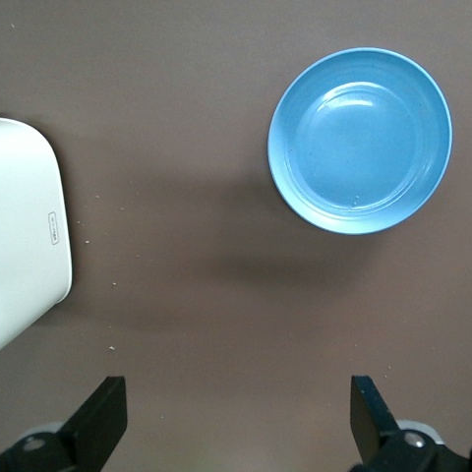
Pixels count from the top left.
Q: Should the operator aim the camera further right or left to frame the white toaster in the middle?
A: left
Q: Sideways bump of the white toaster with the gripper: leading edge is right or left, camera view?
A: left
